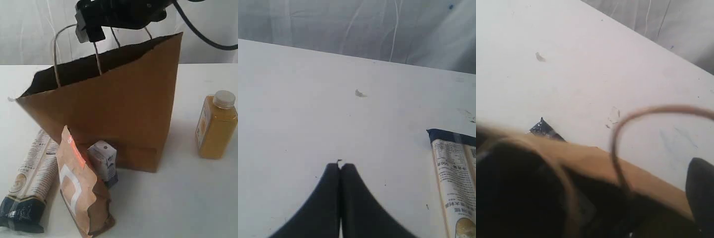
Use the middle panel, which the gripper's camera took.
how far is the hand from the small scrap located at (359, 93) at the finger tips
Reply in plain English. Something like 42.7 centimeters.
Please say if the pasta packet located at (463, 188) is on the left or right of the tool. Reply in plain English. Right, judging by the image.
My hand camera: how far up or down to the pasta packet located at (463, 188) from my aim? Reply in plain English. A correction of 12.3 centimeters down.
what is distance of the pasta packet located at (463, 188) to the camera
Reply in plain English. I'd say 31.4 centimeters.
